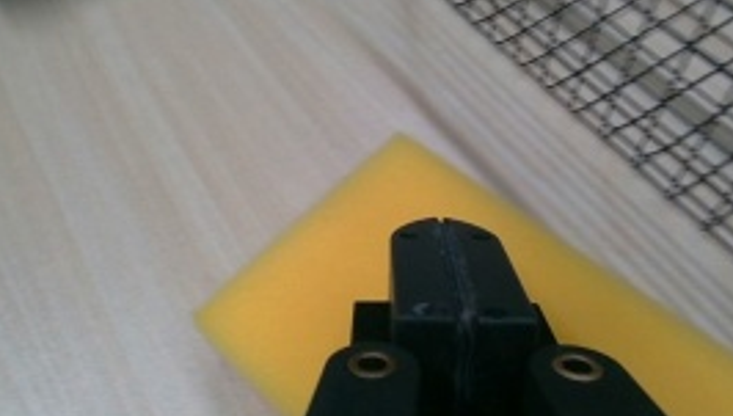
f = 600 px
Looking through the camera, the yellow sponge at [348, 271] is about 0.16m away.
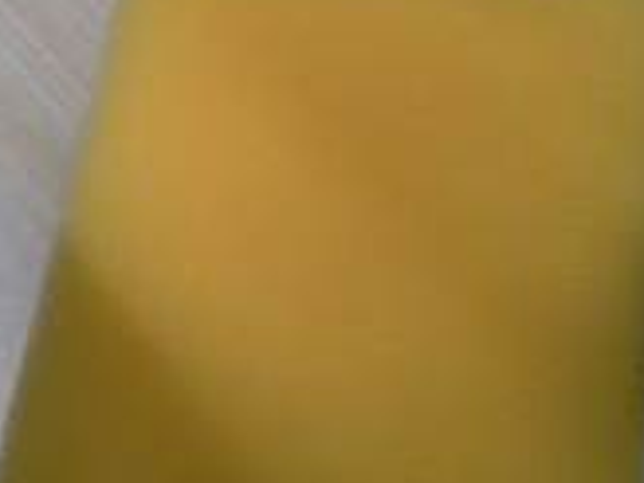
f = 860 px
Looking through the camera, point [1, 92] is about 0.14m away.
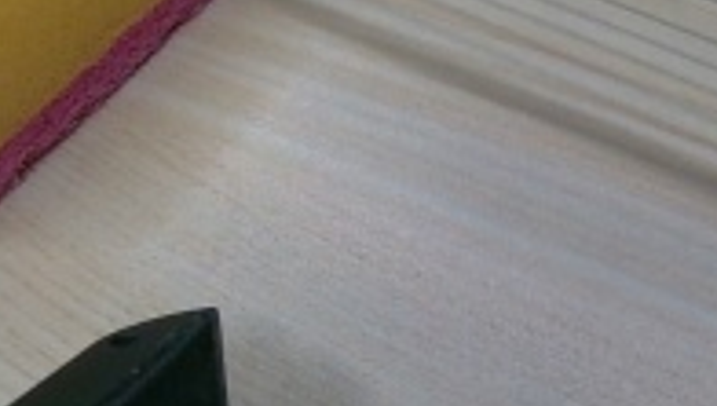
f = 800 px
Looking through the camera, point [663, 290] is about 0.10m away.
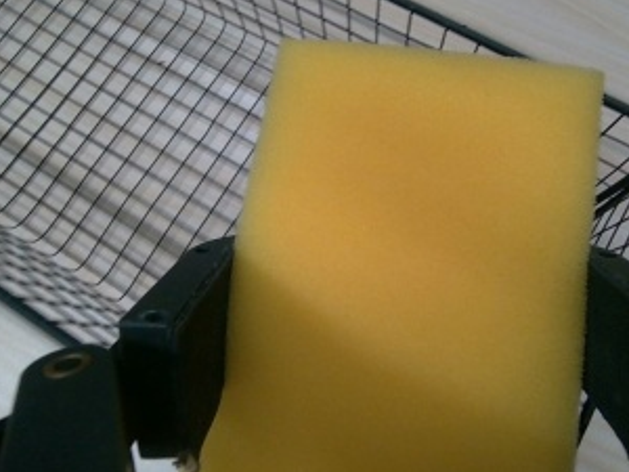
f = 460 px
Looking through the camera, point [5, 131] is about 0.24m away.
